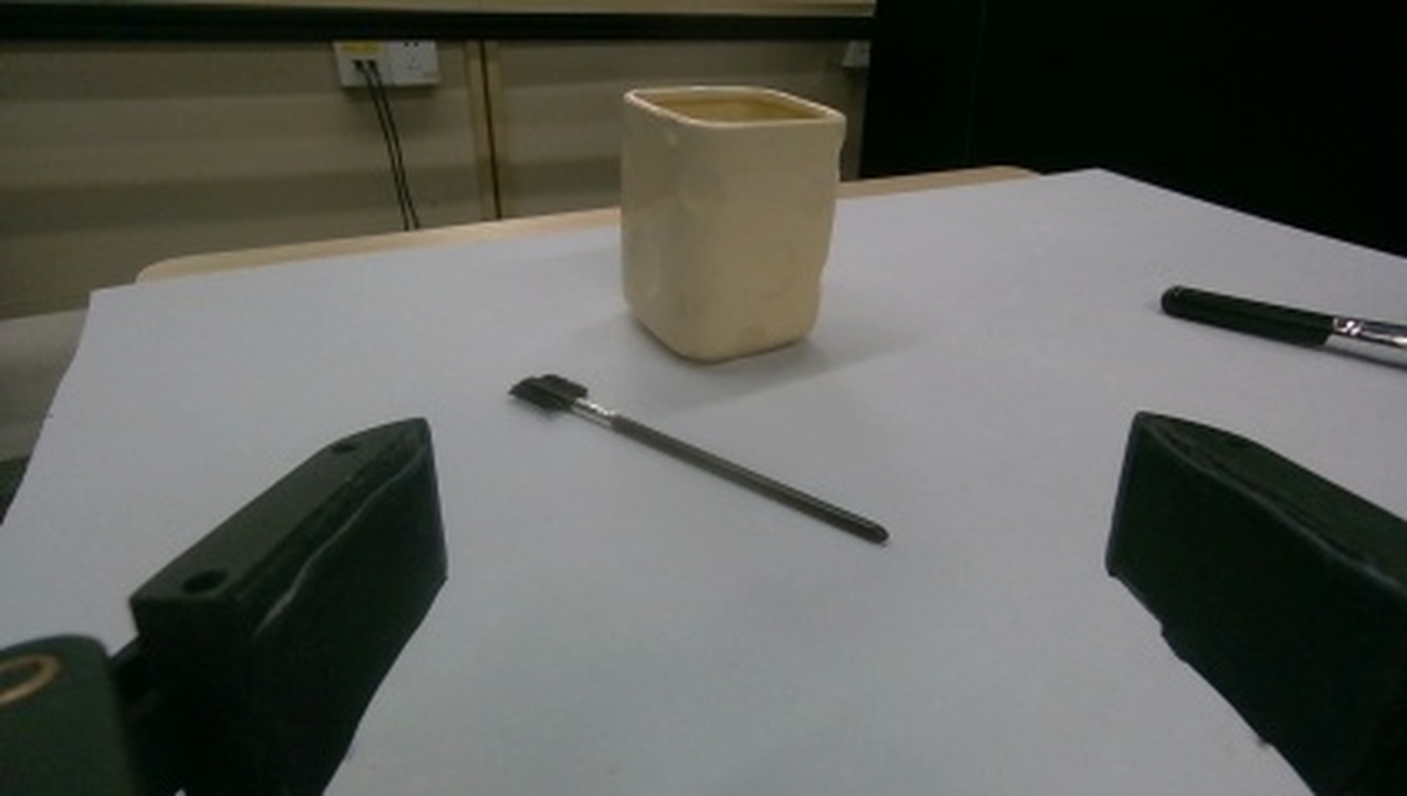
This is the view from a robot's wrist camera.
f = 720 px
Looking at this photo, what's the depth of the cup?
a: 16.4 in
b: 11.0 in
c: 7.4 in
b
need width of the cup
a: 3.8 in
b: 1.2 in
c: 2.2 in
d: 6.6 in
a
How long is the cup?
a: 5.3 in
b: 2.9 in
a
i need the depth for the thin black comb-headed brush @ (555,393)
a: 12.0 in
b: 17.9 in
a
